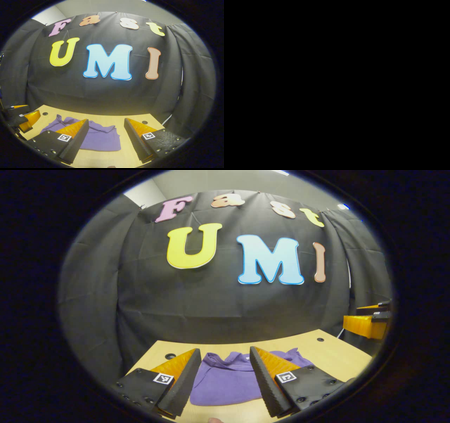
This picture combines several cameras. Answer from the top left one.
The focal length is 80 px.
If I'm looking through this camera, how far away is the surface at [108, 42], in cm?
Approximately 49 cm
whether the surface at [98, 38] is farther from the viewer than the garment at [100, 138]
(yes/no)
Yes
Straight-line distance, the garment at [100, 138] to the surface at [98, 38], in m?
Approximately 0.76 m
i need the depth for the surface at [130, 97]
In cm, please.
Approximately 55 cm
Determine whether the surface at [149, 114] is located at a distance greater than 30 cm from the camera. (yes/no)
Yes
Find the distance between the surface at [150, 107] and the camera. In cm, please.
Approximately 59 cm
